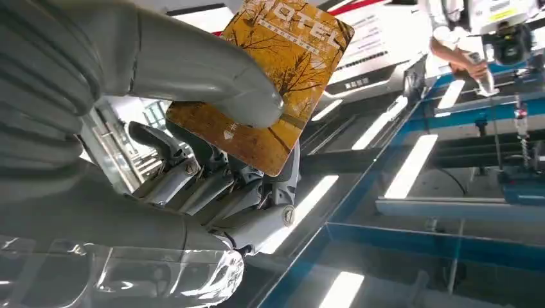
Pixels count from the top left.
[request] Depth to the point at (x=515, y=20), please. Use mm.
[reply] 1422 mm.
